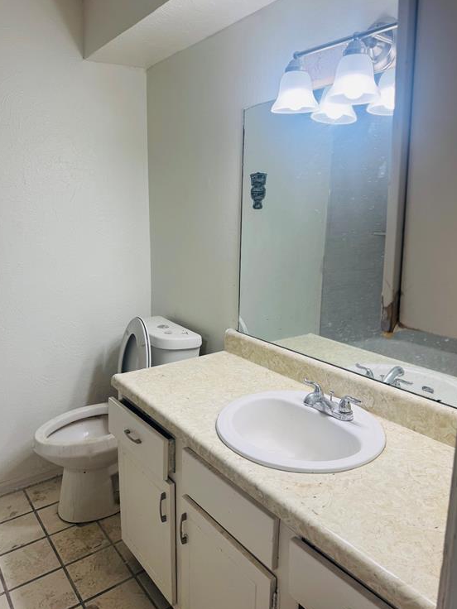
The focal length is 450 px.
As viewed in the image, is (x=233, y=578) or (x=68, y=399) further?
(x=68, y=399)

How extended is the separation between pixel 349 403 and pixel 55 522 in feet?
4.97

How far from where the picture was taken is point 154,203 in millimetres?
2338

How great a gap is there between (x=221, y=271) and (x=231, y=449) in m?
0.97

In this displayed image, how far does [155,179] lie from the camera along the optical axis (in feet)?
7.57

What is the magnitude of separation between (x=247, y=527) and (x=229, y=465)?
143mm

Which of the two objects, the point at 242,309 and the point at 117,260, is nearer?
the point at 242,309

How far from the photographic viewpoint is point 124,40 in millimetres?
1857

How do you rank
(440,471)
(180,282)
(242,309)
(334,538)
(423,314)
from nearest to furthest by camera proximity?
1. (423,314)
2. (334,538)
3. (440,471)
4. (242,309)
5. (180,282)

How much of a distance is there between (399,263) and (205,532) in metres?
1.00

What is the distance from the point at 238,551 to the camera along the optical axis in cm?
107

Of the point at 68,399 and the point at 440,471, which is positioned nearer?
the point at 440,471

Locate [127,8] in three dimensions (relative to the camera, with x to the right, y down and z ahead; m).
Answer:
(-0.39, -1.13, 1.72)

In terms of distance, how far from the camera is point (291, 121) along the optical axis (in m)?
1.54

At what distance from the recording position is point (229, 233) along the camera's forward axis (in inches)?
73.5

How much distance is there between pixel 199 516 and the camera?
1.20m

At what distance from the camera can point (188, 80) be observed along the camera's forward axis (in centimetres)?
198

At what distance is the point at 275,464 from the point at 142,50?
1.83 metres

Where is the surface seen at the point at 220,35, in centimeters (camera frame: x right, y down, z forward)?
(-3, -106, 177)

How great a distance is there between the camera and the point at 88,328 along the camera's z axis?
233cm

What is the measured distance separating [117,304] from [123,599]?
133cm

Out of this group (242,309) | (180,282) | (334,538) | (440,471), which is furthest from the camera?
(180,282)

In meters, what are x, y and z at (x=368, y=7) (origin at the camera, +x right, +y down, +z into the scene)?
(0.39, -0.83, 1.24)
